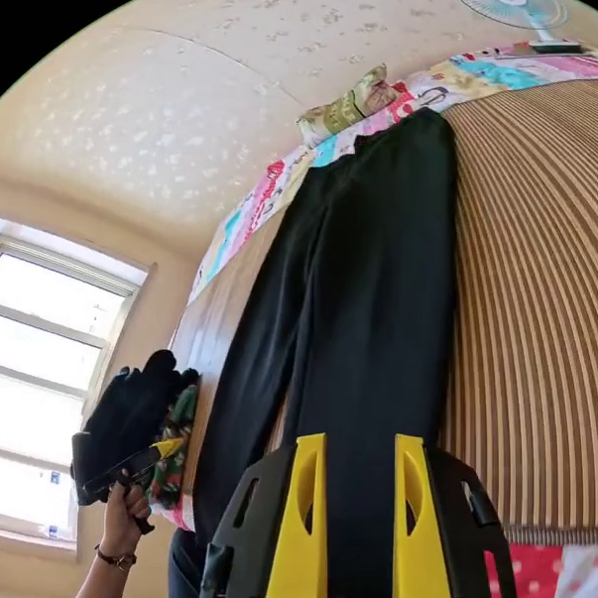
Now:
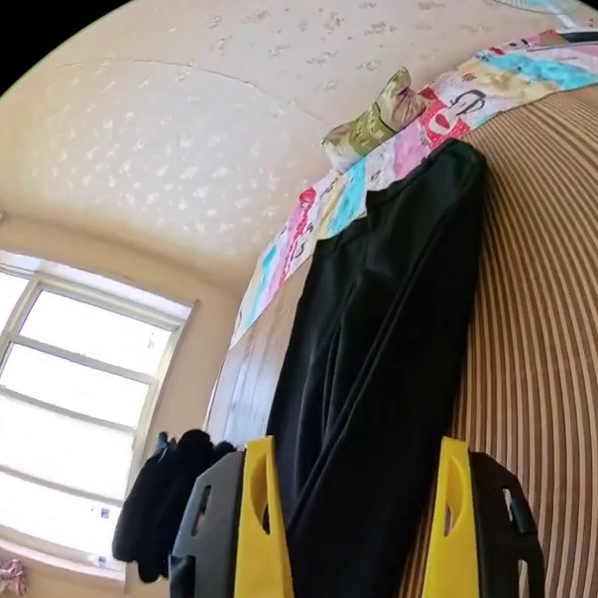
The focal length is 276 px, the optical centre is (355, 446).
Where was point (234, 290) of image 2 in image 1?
[190, 255]
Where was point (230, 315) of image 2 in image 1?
[186, 277]
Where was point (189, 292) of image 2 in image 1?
[147, 255]
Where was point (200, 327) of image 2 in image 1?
[155, 292]
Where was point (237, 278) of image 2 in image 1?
[194, 244]
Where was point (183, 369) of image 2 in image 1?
[137, 332]
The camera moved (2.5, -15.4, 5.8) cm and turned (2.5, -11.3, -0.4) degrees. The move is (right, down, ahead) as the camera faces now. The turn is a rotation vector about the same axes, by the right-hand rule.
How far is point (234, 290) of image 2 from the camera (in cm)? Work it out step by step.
In image 1: (190, 255)
Lens distortion: too large to triangulate
Depth ~ 156.8 cm
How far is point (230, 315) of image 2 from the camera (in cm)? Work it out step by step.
In image 1: (186, 277)
Lens distortion: too large to triangulate
Depth ~ 157.4 cm
